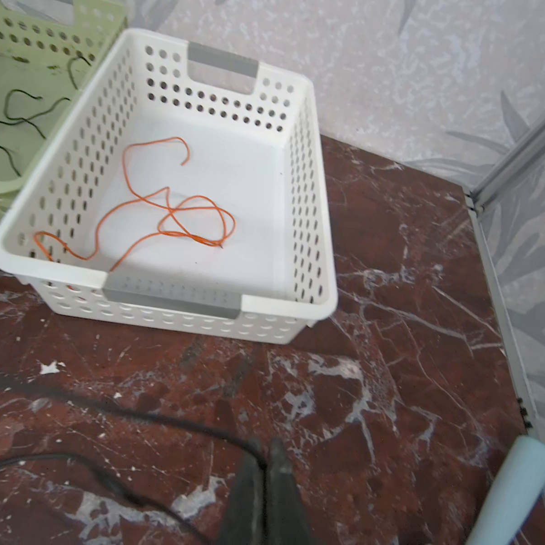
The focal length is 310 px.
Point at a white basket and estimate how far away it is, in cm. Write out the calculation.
Position in the image: (71, 156)
Edge pixels: (36, 162), (327, 206)
Apparent size = sqrt((327 - 36)**2 + (206 - 162)**2) = 294 px
True size ~ 21.3 cm
Depth = focal length * true size / apparent size = 310 * 21.3 / 294 = 22.5 cm
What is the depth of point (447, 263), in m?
0.377
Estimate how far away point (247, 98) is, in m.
0.375
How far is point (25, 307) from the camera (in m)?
0.239
